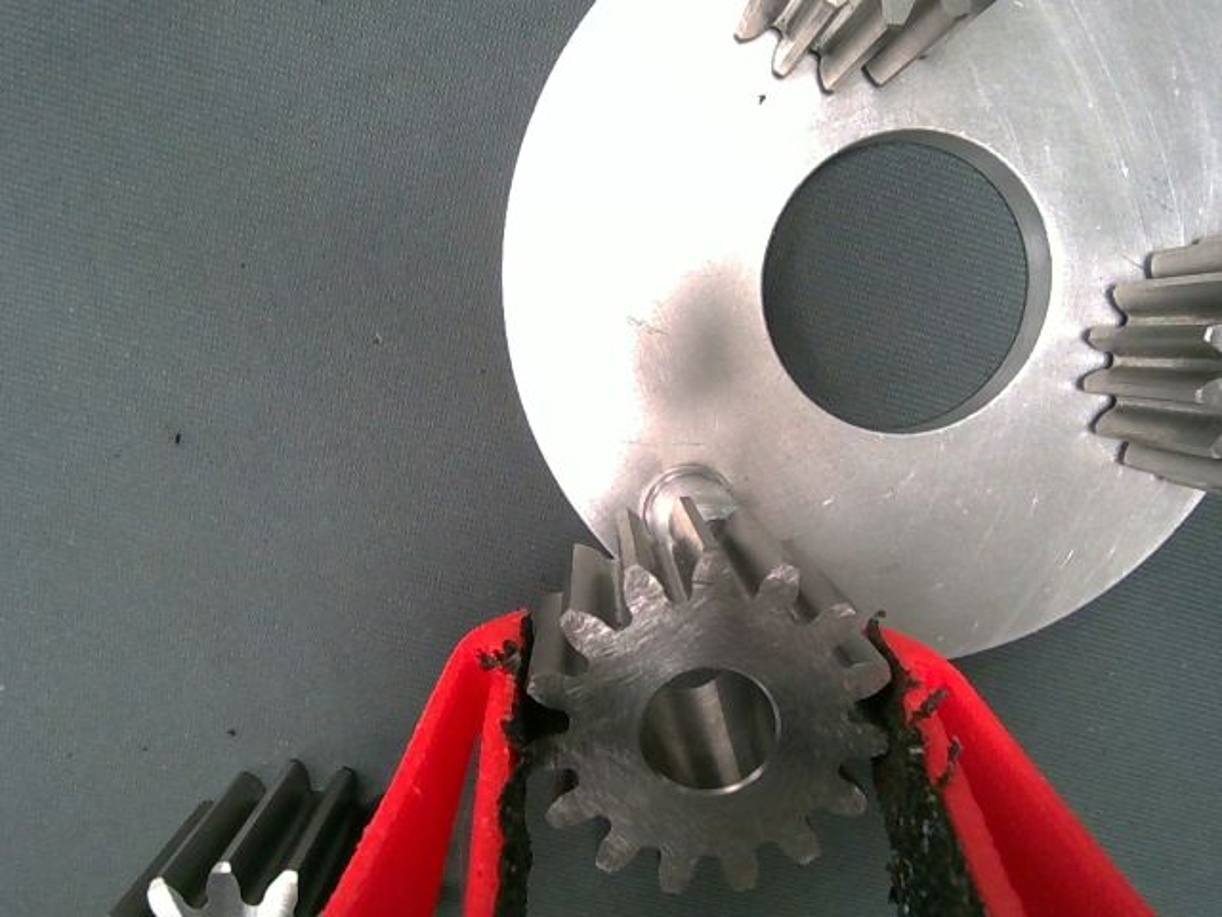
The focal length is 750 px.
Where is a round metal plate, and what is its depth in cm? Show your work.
Pixel: (982, 524)
Opposite edges: (508, 327), (1087, 327)
Span in pixels = 1087 − 508 = 579 px
Real span ≈ 10.1 cm
Depth = focal length × real span ÷ span in pixels = 750 × 10.1 ÷ 579 = 13.1 cm
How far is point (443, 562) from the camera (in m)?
0.139
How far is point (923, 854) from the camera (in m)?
0.073
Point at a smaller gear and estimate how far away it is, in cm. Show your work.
Pixel: (701, 711)
Opposite edges: (529, 686), (855, 704)
Span in pixels = √((855 − 529)² + (704 − 686)²) = 326 px
Real span ≈ 3.6 cm
Depth = focal length × real span ÷ span in pixels = 750 × 3.6 ÷ 326 = 8.3 cm
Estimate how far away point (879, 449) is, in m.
0.132
